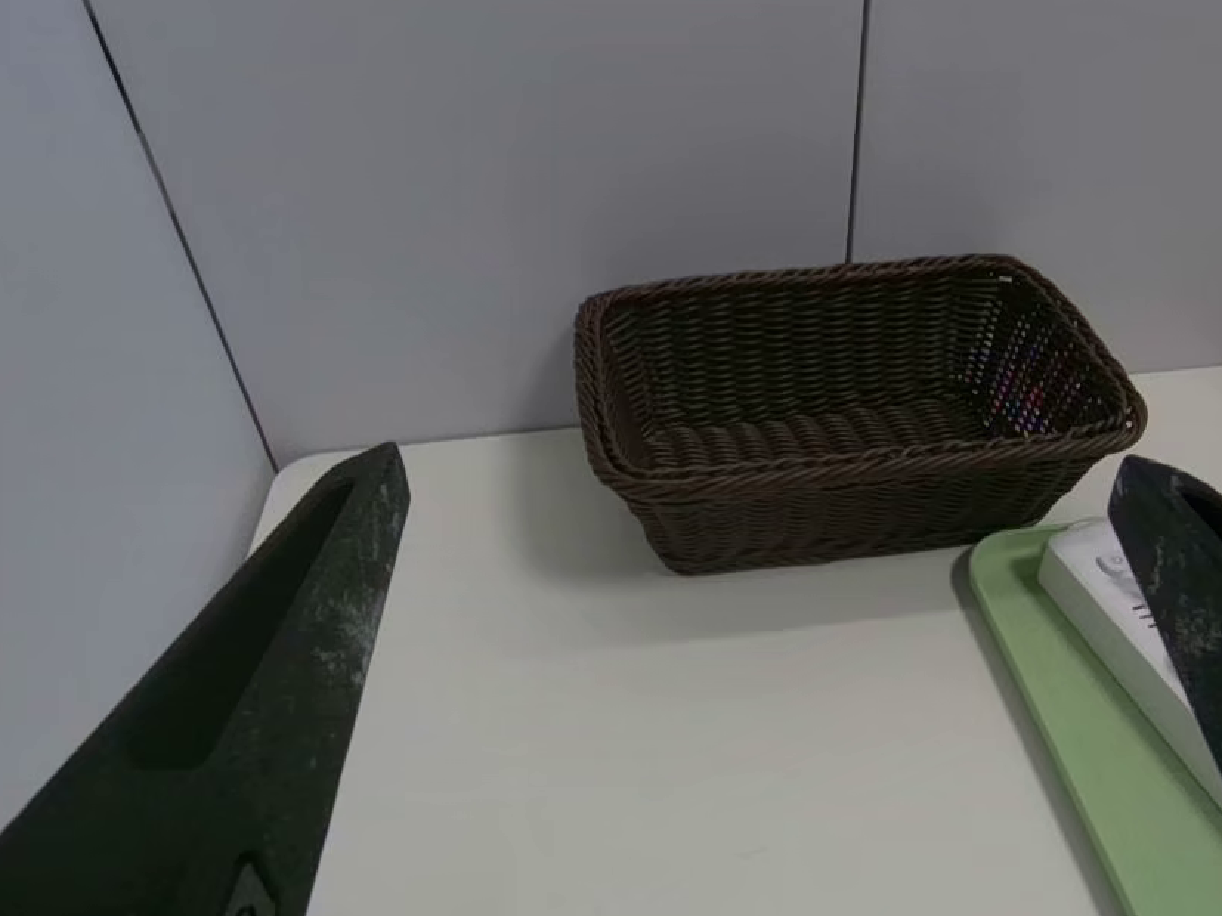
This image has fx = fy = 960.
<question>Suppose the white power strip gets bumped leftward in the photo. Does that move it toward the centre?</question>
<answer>yes</answer>
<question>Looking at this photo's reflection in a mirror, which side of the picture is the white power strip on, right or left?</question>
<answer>left</answer>
